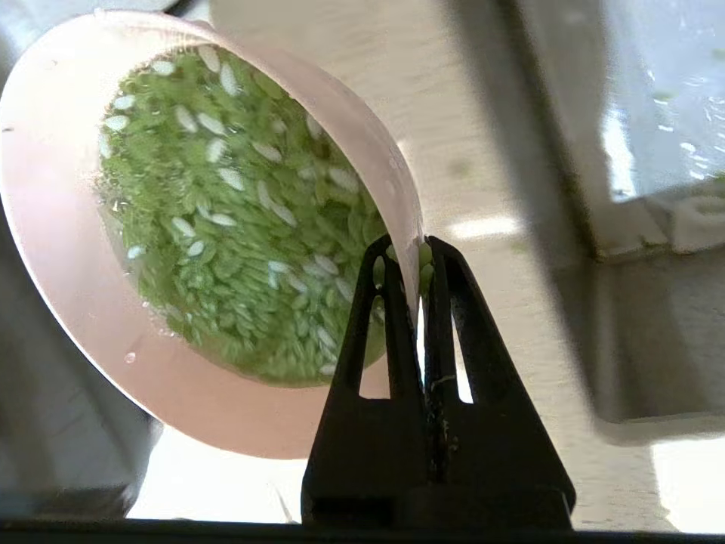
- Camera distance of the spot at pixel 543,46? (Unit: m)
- Maybe 0.371 meters.
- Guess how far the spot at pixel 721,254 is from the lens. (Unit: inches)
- Around 14.7 inches.
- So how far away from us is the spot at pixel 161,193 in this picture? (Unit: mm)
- Looks like 173 millimeters.
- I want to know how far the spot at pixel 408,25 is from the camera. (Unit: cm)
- Estimated at 21.6 centimeters.
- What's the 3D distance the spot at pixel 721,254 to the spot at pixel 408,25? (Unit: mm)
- Looks like 318 millimeters.
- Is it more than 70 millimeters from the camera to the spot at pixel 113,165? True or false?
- true
